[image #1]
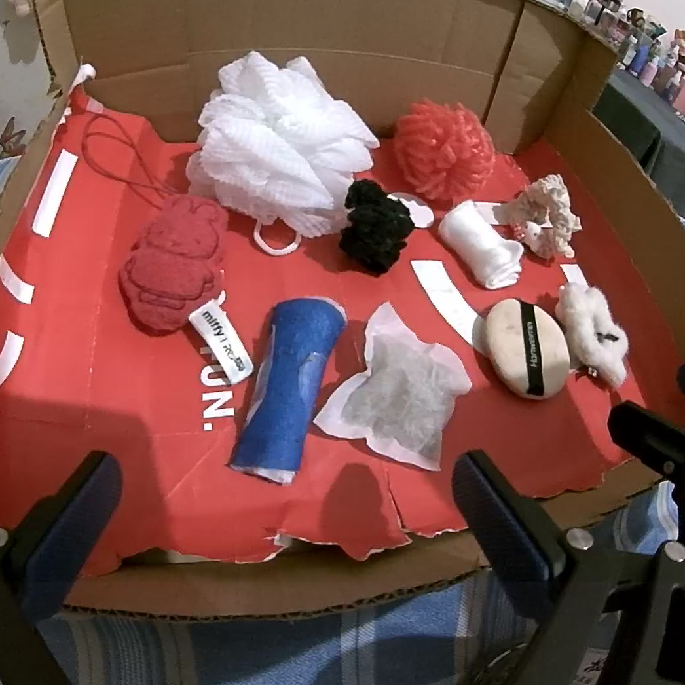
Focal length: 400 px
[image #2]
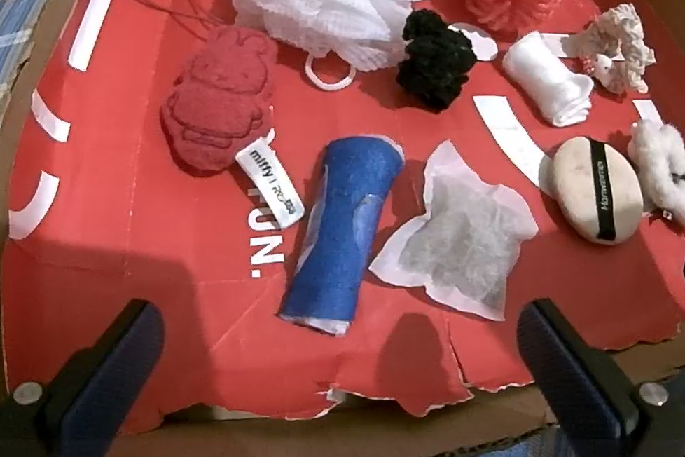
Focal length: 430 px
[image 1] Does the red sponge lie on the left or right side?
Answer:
left
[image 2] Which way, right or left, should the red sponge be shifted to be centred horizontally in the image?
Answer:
right
